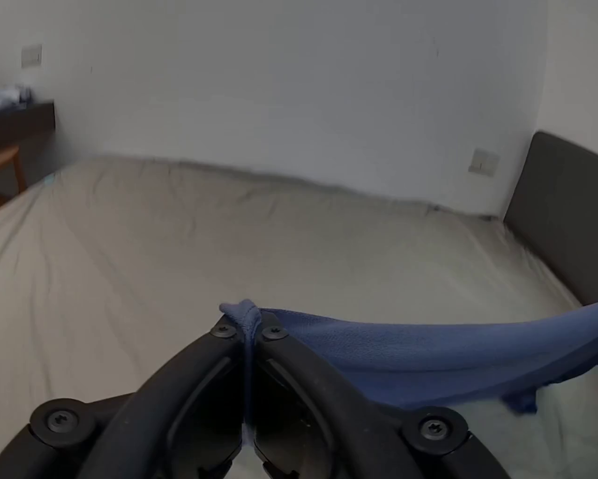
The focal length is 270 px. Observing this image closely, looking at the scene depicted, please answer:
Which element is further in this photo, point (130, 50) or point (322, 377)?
point (130, 50)

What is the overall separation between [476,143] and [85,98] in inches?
68.02

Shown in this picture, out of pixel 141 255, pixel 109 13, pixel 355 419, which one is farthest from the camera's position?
pixel 109 13

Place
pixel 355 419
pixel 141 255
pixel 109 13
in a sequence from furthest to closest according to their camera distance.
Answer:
pixel 109 13, pixel 141 255, pixel 355 419

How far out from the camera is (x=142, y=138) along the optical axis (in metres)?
0.905

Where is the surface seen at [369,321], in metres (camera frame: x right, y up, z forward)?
(0.142, -0.163, 0.512)

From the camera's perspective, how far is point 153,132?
2.936 feet

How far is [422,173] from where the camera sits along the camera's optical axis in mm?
1034

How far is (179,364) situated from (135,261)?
20.59 inches

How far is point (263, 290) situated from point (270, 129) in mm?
640

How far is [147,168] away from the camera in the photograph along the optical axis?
2.880ft

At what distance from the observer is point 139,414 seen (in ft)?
0.155

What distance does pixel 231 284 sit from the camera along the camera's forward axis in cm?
51.9

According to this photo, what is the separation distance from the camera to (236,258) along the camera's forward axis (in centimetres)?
58.6

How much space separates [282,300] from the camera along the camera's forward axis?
20.22 inches

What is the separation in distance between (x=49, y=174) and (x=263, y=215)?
4.121ft

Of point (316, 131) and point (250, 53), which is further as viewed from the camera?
point (316, 131)

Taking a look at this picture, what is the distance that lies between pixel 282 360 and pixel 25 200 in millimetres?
957

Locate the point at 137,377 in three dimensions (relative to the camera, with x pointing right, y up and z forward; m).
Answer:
(-0.218, -0.210, 0.307)

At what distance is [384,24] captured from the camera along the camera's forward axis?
71.2 cm

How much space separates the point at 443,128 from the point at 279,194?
721mm

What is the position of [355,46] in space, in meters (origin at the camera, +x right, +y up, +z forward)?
(0.225, 0.655, 0.760)

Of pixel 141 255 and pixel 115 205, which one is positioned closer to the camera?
pixel 141 255
